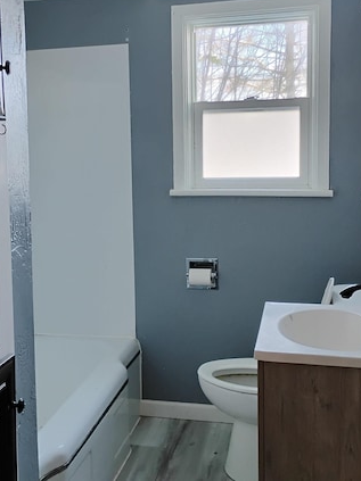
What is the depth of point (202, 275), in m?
3.008
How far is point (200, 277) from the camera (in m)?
3.002
